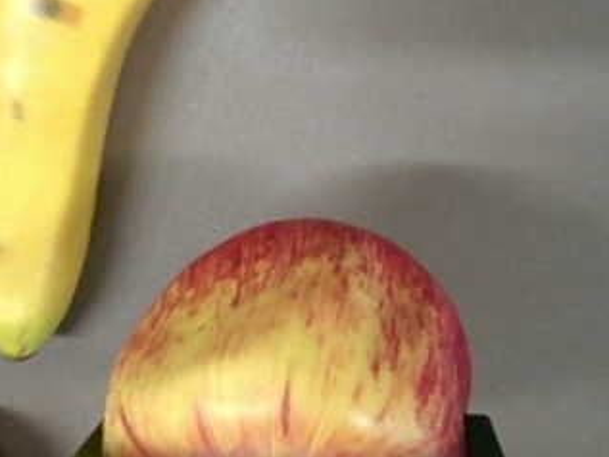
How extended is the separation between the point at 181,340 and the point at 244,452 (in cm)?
2.1

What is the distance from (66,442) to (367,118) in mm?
149

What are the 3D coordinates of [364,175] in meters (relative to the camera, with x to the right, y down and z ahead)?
(0.017, -0.015, 0.214)

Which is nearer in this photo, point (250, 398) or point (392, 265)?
point (250, 398)

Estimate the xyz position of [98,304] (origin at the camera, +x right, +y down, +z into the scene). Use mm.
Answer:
(-64, 24, 239)

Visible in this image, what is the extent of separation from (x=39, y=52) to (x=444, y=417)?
0.412 ft

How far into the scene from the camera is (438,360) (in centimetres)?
12.4

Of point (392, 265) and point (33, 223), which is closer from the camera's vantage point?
point (392, 265)

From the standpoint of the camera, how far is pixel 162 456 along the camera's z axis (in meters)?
0.12

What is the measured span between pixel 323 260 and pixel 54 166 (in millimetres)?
89

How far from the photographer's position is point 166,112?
0.22 metres

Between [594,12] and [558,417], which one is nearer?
[594,12]

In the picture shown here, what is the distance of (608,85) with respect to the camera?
19.7 centimetres

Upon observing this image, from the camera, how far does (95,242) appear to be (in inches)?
9.19

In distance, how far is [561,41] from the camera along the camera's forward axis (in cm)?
19.5

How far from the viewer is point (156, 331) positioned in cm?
12.9

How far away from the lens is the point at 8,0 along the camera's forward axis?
0.571 ft
